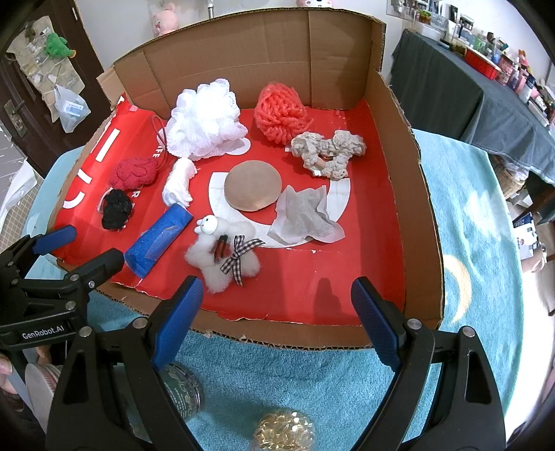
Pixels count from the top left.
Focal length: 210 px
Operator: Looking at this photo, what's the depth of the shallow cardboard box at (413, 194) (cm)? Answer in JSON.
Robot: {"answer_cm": 11.7}
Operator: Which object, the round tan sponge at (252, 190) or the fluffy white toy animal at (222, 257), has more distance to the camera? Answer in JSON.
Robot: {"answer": "round tan sponge"}
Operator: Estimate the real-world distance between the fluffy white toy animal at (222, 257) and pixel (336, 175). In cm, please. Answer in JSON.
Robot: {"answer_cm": 12.3}
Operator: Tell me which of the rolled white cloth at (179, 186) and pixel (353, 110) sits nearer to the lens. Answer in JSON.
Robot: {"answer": "rolled white cloth at (179, 186)"}
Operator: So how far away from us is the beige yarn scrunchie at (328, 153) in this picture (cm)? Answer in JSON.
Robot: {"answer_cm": 19.1}
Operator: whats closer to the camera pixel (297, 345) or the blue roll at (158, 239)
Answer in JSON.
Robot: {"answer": "pixel (297, 345)"}
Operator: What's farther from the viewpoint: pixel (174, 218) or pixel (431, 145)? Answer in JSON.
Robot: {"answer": "pixel (431, 145)"}
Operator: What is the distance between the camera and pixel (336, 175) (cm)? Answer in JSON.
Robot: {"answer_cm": 19.0}
